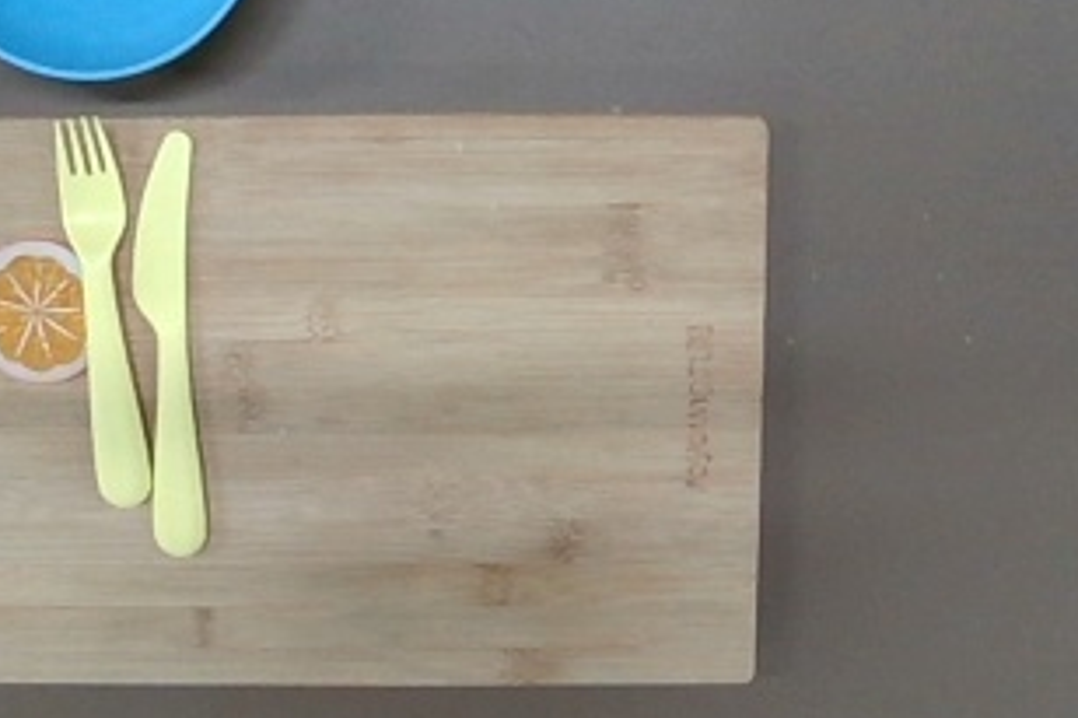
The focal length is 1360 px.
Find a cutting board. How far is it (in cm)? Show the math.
Position in the image: (477, 327)
Opposite edges: (364, 120), (364, 681)
Span in the image = 681 - 120 = 561 px
Real span ~ 23.5 cm
Distance from the camera = focal length * real span / span in the image = 1360 * 23.5 / 561 = 57.0 cm
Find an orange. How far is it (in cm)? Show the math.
Position in the image: (26, 292)
Opposite edges: (26, 243), (26, 380)
Span in the image = 380 - 243 = 137 px
Real span ~ 5.6 cm
Distance from the camera = focal length * real span / span in the image = 1360 * 5.6 / 137 = 55.6 cm
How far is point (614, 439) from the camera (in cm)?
55.9
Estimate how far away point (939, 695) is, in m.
0.587
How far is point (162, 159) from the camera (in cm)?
54.2
